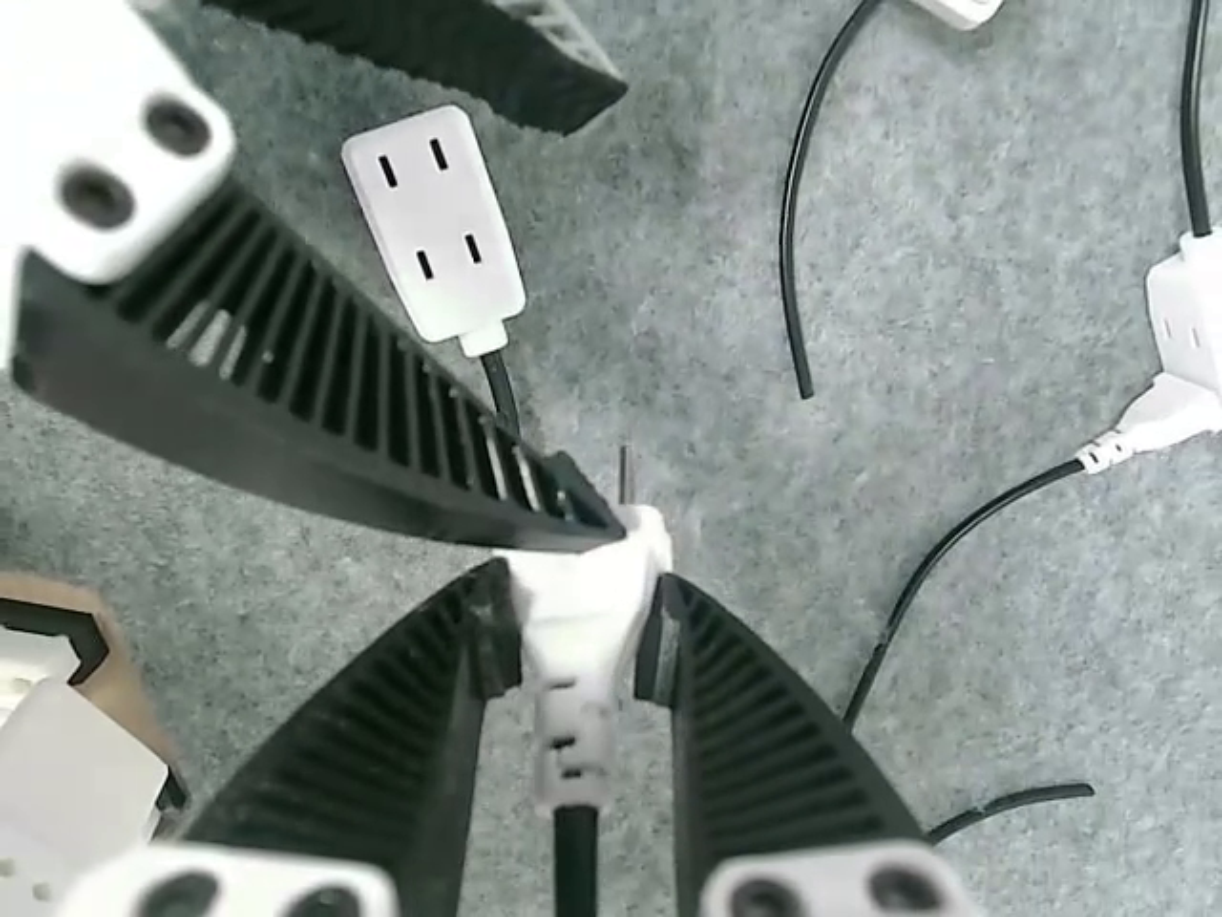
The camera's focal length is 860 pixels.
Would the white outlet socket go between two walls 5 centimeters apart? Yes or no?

yes

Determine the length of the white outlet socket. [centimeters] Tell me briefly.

around 5.6 centimeters

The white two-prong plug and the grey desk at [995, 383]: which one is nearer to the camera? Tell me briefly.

Closer: the white two-prong plug

